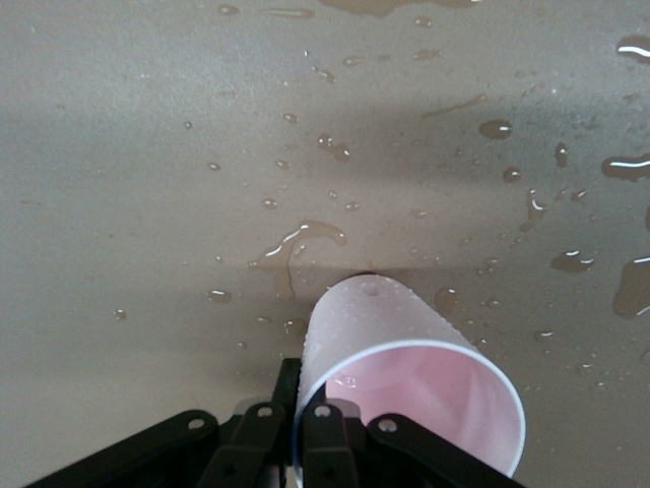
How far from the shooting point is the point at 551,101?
0.17 metres

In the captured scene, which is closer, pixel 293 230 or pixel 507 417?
pixel 507 417

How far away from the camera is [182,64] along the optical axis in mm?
172

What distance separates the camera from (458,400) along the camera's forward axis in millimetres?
166

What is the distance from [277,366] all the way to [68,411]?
13.6 centimetres

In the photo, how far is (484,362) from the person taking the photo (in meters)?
0.12

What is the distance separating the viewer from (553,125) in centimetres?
17.2

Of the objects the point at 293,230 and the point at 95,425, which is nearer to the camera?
the point at 293,230

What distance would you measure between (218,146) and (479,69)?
120mm

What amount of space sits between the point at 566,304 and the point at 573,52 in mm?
117

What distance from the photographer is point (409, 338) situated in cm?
12.0

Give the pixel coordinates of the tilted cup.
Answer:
[407, 347]

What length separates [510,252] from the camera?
0.19m

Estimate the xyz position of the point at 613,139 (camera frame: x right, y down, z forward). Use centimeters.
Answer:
(12.6, -4.8, 17.2)

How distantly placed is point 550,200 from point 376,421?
13.5 cm

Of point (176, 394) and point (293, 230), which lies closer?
point (293, 230)

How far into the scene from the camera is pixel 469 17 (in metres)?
0.16

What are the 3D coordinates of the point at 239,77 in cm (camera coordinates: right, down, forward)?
(-3.9, -7.5, 17.3)
